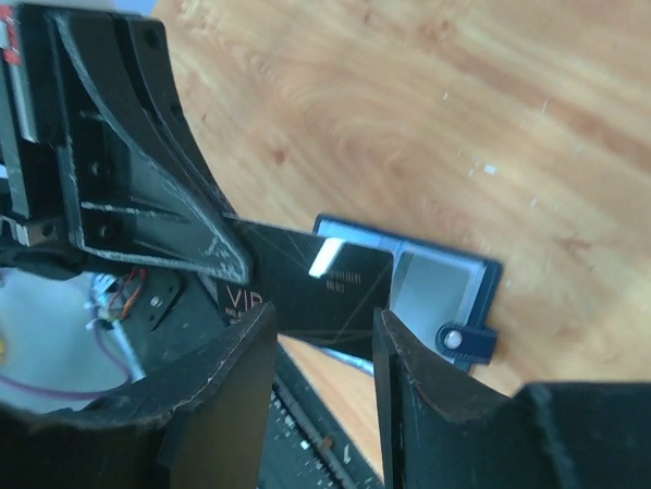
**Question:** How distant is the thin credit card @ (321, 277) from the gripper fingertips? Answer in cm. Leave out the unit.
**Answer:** 4.8

